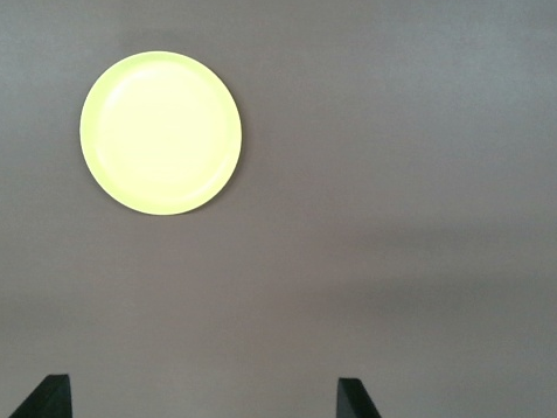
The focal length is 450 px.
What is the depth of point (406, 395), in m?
0.617
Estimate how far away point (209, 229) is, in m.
0.563
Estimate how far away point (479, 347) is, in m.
0.604
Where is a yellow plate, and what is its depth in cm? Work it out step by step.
Pixel: (159, 120)
Opposite edges: (161, 51), (161, 214)
Size in pixels = 214 - 51 = 163 px
Physical size ~ 18.7 cm
Distance from the camera = focal length * physical size / size in pixels = 450 * 18.7 / 163 = 51.6 cm
